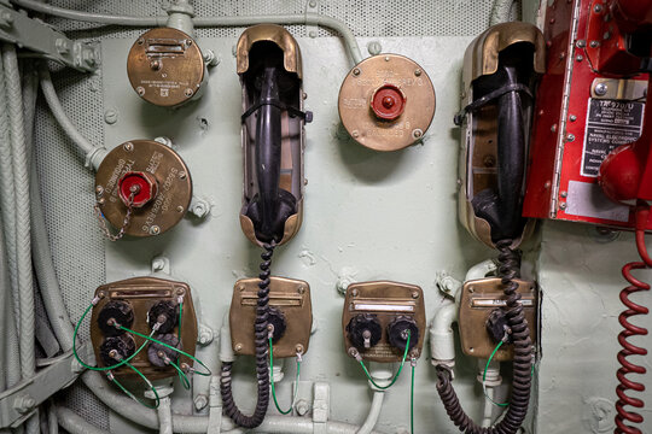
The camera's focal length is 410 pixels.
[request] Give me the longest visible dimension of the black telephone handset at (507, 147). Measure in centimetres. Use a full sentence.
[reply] At its longest, the black telephone handset at (507, 147) measures roughly 21.9 cm.
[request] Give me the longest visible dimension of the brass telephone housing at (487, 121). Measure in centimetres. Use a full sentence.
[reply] At its longest, the brass telephone housing at (487, 121) measures roughly 26.0 cm.
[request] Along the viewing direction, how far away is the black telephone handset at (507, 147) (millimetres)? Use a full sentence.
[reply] In this image, the depth of the black telephone handset at (507, 147) is roughly 456 mm.
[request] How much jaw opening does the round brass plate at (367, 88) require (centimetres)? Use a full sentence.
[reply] From the image, the width of the round brass plate at (367, 88) is estimated at 11.6 cm.
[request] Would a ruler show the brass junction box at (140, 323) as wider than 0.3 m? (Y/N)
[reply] N
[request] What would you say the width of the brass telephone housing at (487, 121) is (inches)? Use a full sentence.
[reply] The true width of the brass telephone housing at (487, 121) is 3.2 in.
